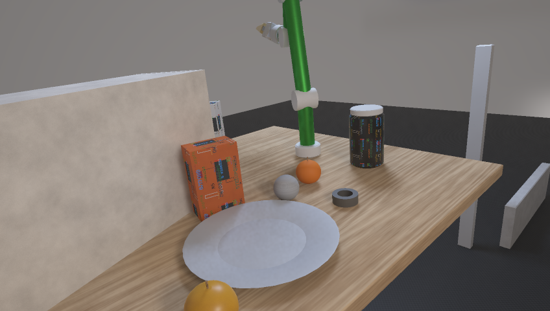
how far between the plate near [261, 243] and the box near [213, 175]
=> 0.169 m
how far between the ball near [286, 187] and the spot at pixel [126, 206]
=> 0.306 m
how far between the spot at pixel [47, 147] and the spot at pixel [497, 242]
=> 2.042 m
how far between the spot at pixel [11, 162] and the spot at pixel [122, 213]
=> 0.188 m
